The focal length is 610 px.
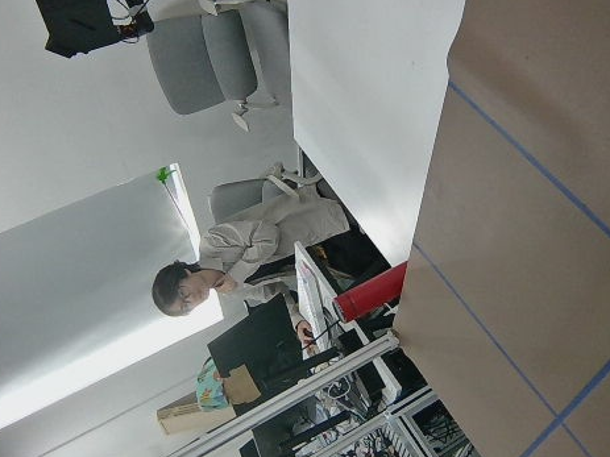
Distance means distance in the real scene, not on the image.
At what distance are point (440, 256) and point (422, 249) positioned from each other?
6.0cm

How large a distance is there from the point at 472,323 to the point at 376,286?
0.33 meters

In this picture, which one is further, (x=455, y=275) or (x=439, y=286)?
(x=439, y=286)

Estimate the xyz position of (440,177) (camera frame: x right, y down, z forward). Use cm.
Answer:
(22.1, -8.4, 98.0)

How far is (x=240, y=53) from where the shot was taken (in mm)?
2845

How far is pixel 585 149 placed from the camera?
2.199ft

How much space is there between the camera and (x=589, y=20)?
0.59m

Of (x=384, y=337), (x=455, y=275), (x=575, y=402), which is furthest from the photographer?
(x=384, y=337)

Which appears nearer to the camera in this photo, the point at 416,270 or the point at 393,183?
the point at 416,270

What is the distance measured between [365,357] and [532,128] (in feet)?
2.75

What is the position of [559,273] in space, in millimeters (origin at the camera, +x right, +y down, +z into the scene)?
(344, 61, 809)

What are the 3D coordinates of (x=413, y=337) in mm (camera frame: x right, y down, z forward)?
(247, 250, 1392)

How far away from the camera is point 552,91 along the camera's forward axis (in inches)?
26.62

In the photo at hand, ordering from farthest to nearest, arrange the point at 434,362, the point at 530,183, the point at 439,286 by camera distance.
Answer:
the point at 434,362
the point at 439,286
the point at 530,183

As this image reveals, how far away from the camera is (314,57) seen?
149.1cm

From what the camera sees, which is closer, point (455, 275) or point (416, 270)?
point (455, 275)

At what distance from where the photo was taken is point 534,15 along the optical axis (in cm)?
65.1

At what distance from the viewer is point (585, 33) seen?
23.64 inches

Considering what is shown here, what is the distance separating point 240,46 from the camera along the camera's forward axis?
283.7 centimetres

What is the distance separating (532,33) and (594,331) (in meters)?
0.40

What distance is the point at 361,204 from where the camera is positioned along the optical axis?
1611mm

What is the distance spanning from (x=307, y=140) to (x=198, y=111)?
1314 mm

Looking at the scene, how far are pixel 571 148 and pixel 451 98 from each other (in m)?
0.22
